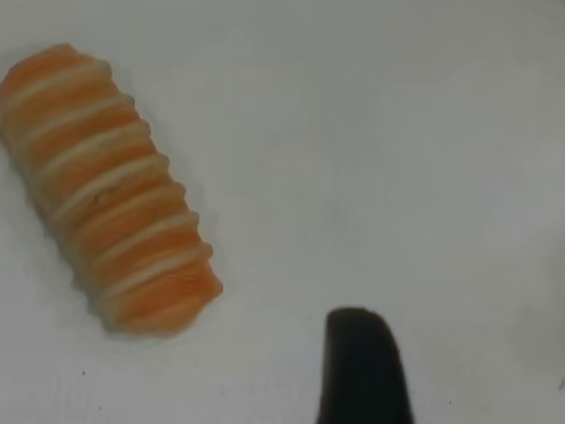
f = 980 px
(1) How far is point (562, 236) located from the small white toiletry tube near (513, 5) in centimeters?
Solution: No small white toiletry tube in this image.
(2) Could you estimate how far the bread near (103, 188) is from the camera in centimeters?
Solution: 43.4 cm.
